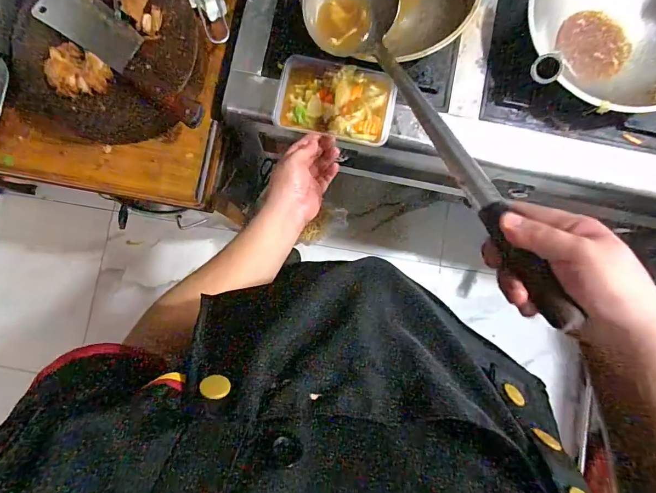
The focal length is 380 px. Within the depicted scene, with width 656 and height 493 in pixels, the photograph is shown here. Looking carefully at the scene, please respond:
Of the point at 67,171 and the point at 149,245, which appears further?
the point at 149,245

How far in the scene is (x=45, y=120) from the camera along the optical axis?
57.6 cm

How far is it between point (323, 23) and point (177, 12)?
0.238 m

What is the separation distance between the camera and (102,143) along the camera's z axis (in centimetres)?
58.7

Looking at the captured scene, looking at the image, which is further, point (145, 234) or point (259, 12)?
point (145, 234)

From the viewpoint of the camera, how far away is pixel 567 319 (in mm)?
280

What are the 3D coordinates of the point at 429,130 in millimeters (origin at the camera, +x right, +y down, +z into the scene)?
(105, -123, 400)

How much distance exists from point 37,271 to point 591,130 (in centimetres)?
160.9

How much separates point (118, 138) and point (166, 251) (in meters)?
0.775

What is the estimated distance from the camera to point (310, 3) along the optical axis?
48.9 centimetres

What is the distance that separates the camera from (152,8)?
1.807 feet

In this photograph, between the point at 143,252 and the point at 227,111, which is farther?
the point at 143,252

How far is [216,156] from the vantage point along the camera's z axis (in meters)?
0.613

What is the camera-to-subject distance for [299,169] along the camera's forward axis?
486mm

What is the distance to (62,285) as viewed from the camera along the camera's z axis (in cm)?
128.1

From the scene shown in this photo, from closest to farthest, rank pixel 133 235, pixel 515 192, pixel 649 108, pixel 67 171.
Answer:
1. pixel 649 108
2. pixel 67 171
3. pixel 515 192
4. pixel 133 235

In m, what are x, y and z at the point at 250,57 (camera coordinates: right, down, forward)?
(-0.124, -0.297, 0.576)

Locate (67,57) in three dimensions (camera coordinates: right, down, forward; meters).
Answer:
(-0.389, -0.281, 0.529)

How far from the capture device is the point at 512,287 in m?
0.302

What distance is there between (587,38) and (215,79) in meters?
0.598

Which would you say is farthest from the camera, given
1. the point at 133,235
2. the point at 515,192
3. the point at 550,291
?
the point at 133,235

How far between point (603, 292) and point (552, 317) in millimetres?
36

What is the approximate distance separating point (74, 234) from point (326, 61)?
46.09 inches
